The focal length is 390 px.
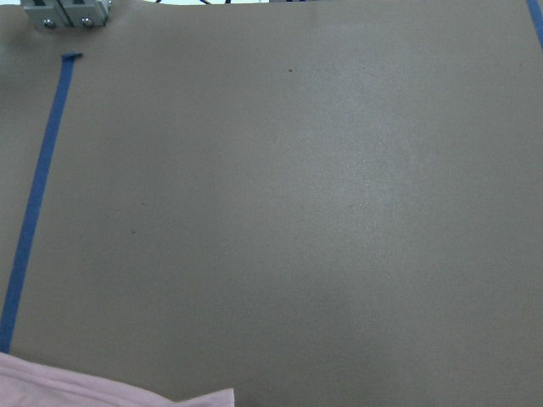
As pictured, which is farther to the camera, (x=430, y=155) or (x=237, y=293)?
(x=430, y=155)

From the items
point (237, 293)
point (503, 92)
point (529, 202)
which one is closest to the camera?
point (237, 293)

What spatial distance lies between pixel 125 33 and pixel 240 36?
10.2 cm

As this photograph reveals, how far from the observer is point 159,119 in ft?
1.011

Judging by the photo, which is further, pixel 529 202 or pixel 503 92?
pixel 503 92

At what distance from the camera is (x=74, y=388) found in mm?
233

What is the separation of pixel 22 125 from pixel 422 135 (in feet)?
1.022

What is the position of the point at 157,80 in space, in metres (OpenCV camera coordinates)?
(-0.095, -0.100, 0.323)

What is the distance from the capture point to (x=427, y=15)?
1.136ft

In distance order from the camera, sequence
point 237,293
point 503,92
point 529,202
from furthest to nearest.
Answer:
point 503,92 > point 529,202 > point 237,293

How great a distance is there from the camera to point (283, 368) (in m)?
0.236

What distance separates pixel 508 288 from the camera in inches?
9.93

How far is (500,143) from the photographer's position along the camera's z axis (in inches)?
11.59

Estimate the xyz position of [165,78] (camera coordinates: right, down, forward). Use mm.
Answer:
(-89, -102, 324)

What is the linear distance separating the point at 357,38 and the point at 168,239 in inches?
9.09

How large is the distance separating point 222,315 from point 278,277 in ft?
0.141

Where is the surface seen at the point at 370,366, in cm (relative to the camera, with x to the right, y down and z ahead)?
(5.9, 9.9, 23.5)

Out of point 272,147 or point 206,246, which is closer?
point 206,246

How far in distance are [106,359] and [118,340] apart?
0.48 inches

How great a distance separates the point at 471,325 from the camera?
244 mm

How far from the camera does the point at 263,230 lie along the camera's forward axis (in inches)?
10.65

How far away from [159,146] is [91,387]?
0.168 meters

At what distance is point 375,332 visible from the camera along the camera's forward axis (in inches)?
9.56
